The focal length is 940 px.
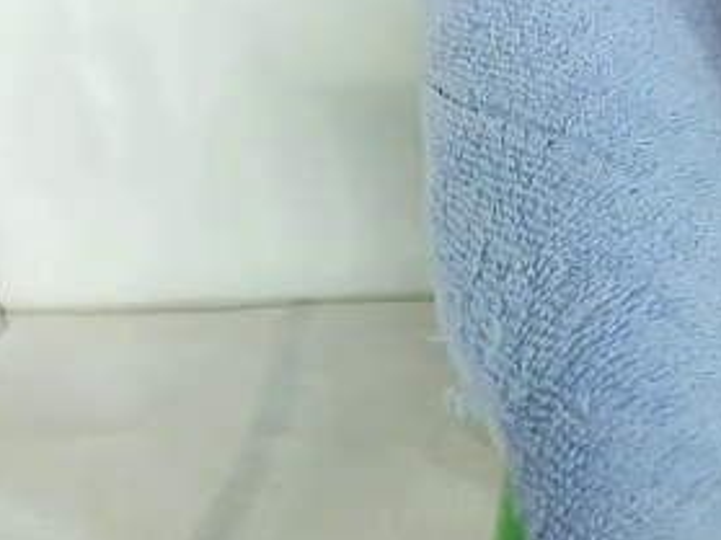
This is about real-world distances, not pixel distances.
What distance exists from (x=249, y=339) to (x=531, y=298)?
0.206 meters

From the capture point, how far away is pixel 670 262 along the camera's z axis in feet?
0.364

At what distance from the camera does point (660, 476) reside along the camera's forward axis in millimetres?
102

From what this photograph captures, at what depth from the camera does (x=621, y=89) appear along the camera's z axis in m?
0.119

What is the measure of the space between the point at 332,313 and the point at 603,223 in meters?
0.208

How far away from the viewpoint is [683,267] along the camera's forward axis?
0.111m

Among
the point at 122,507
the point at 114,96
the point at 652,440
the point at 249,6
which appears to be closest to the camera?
the point at 652,440

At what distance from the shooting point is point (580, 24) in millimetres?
123

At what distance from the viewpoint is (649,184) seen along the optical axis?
11.4cm

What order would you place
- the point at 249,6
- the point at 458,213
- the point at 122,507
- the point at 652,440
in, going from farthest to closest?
the point at 249,6 → the point at 122,507 → the point at 458,213 → the point at 652,440

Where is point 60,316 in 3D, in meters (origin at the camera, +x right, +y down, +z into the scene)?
(-0.115, 0.018, 0.345)

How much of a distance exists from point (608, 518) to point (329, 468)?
0.495 ft

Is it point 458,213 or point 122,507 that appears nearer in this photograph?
point 458,213

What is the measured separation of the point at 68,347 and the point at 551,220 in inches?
9.85

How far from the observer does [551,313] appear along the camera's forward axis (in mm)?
114

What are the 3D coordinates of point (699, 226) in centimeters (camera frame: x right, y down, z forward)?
(4.2, -0.5, 11.2)

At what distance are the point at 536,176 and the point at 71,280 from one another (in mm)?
258

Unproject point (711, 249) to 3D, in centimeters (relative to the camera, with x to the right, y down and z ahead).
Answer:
(4.4, -0.2, 11.2)

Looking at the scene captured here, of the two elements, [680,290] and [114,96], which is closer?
[680,290]

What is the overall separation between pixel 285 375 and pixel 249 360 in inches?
0.69

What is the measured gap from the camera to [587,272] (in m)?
0.113

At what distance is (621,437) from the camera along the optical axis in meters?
0.105

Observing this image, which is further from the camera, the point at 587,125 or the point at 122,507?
the point at 122,507
